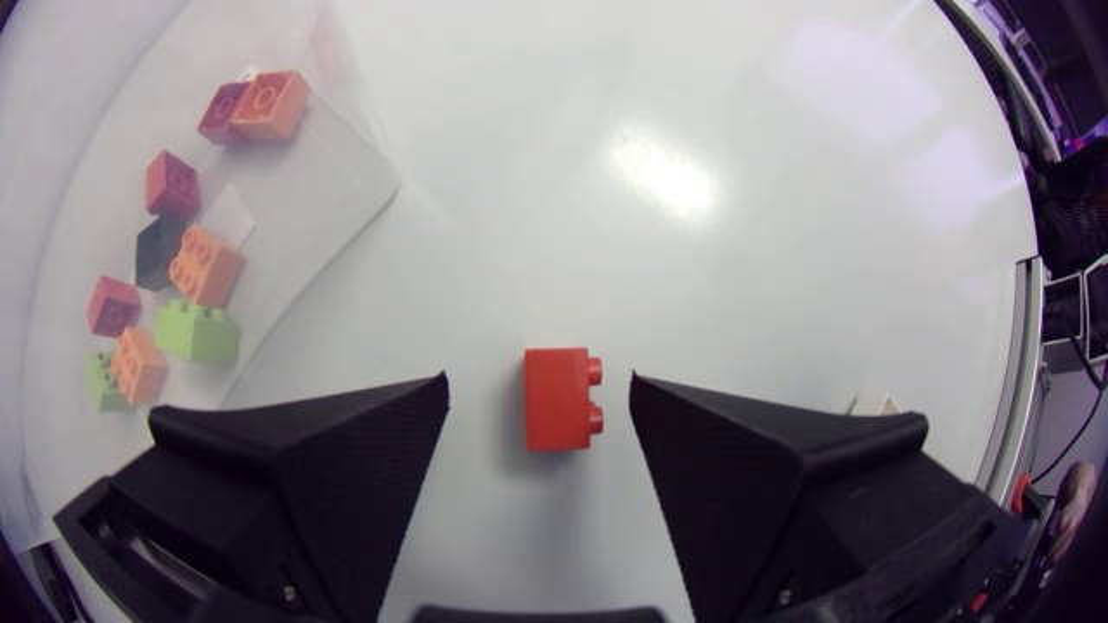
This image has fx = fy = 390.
A string stretched from the red brick at pixel (561,402) to the container at pixel (329,156) would measure 15.1cm.
The width of the red brick is 2.0cm.
